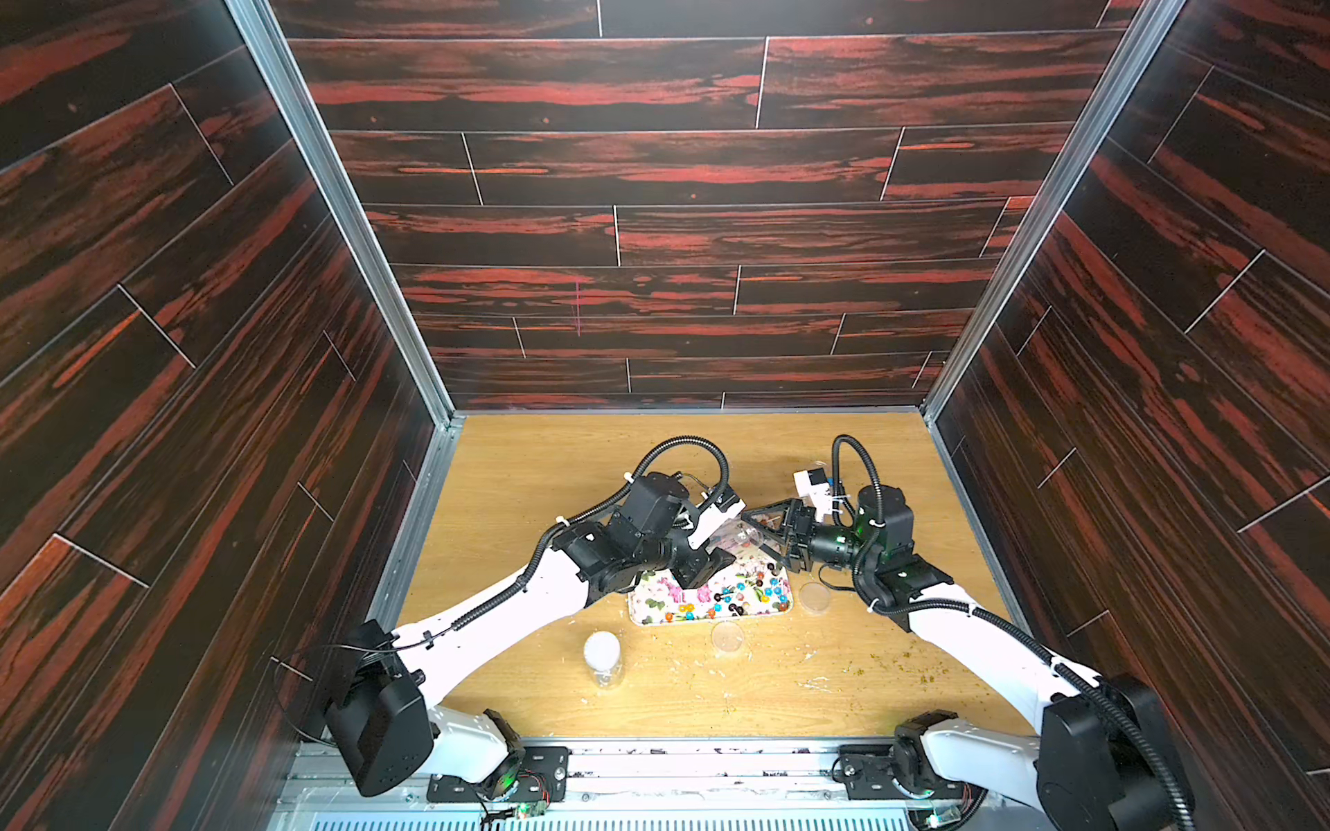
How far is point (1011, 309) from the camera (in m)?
0.993
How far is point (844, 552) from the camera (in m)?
0.697
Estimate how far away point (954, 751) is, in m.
0.594
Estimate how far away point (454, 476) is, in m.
1.119
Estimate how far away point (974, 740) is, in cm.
57.6
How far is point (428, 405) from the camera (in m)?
1.196
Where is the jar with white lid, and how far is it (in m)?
(602, 649), 0.762 m
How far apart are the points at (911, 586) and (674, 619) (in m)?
0.422
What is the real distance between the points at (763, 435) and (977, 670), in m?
0.716
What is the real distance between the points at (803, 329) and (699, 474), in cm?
37.2
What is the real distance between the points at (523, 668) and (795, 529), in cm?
51.4
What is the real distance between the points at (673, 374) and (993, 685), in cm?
83.2
